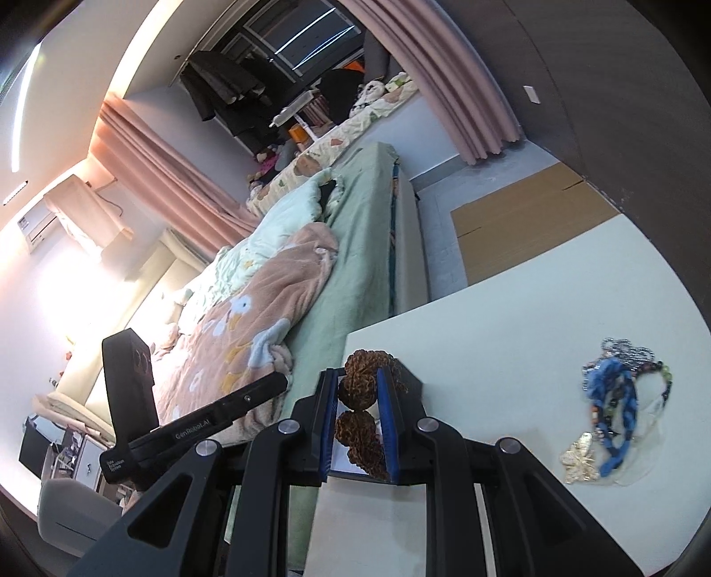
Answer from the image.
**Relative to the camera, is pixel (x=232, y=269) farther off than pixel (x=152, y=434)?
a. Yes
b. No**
a. Yes

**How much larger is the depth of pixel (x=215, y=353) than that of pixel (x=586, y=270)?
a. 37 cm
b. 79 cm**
a. 37 cm

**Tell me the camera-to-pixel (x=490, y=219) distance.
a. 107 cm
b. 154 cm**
a. 107 cm

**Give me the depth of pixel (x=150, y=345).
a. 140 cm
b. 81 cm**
a. 140 cm

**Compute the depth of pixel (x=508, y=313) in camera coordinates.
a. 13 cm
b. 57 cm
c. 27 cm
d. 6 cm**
c. 27 cm

